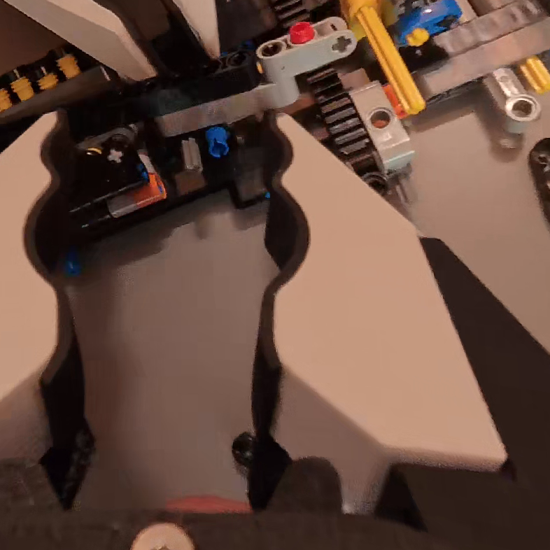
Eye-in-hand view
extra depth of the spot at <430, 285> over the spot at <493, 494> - 22 mm.
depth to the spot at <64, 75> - 155 mm.
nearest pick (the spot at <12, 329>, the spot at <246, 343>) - The spot at <12, 329>.
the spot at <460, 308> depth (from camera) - 88 mm.
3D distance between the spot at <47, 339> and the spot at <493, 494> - 53 mm.
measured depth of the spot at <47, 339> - 73 mm.
